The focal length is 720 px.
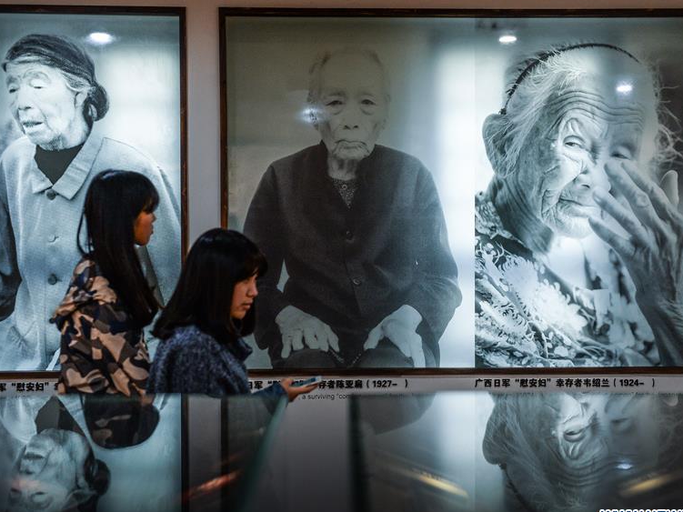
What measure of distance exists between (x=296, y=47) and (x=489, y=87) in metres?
0.91

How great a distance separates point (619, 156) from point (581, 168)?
7.4 inches

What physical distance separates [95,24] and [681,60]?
106 inches

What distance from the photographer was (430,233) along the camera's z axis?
3.35 m

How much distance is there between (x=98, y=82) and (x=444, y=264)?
5.86 ft

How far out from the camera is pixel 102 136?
129 inches

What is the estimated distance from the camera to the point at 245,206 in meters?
3.30

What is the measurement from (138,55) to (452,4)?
1.46 m

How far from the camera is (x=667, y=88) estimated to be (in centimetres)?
337

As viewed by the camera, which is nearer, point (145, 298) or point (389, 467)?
point (389, 467)

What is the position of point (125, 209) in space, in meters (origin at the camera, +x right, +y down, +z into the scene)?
(-0.54, -0.12, 1.80)

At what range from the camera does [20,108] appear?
324 centimetres

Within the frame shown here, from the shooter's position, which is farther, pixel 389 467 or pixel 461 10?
pixel 461 10

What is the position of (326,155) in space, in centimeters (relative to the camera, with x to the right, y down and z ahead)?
(-7, -46, 332)

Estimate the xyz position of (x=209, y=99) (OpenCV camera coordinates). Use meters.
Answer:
(-0.60, -0.71, 3.29)

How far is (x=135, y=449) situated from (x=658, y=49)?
326 cm

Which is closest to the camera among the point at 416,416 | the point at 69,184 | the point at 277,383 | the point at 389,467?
the point at 389,467

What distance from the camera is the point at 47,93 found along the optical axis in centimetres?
325

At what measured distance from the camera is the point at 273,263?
3.31 m

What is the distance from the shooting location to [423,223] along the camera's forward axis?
335cm

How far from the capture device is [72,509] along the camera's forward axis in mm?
655

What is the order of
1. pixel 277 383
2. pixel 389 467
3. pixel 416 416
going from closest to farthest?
pixel 389 467 → pixel 416 416 → pixel 277 383

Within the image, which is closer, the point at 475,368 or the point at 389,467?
the point at 389,467
